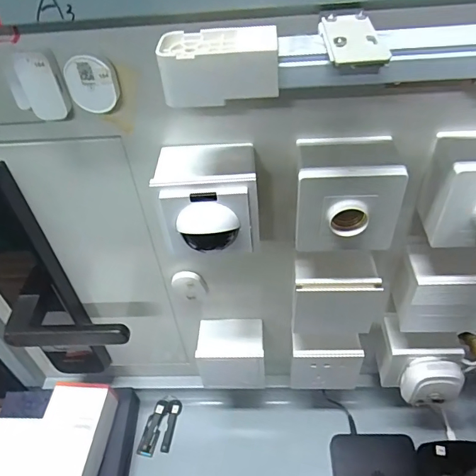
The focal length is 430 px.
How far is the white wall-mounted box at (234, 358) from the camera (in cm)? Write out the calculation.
Edge pixels: (194, 353), (264, 353)
Real size ≈ 9.3 cm
Apparent size = 264 - 194 = 70 px
Distance = focal length · real size / apparent size = 430 · 9.3 / 70 = 57.1 cm
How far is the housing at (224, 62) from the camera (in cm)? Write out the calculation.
Edge pixels: (159, 70), (278, 63)
Real size ≈ 8.1 cm
Apparent size = √((278 - 159)² + (70 - 63)²) = 119 px
Distance = focal length · real size / apparent size = 430 · 8.1 / 119 = 29.3 cm
